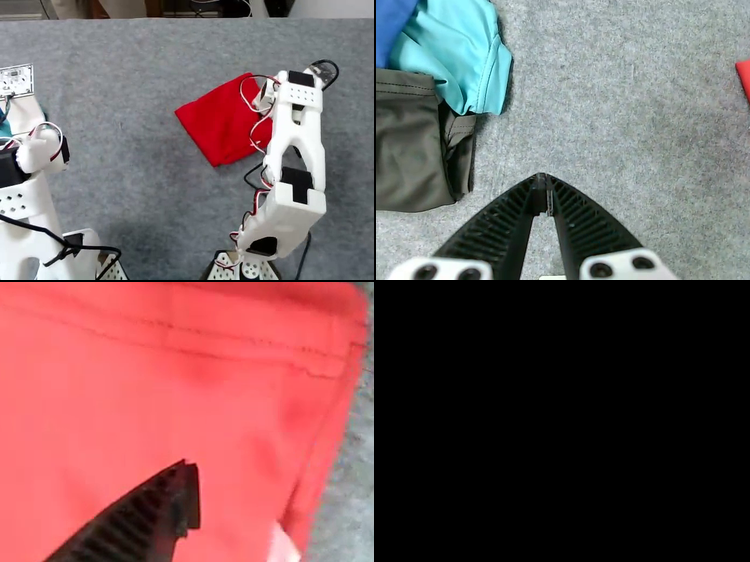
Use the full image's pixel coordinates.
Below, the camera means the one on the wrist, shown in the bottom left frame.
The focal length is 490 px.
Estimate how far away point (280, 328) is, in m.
0.15
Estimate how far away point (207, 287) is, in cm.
14.9
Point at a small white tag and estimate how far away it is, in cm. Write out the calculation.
Pixel: (282, 557)
Opposite edges: (267, 555), (299, 561)
Apparent span = sqrt((299 - 267)^2 + (561 - 555)^2) = 33 px
True span: about 1.2 cm
Depth = focal length * true span / apparent span = 490 * 1.2 / 33 = 17.8 cm
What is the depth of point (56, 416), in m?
0.17
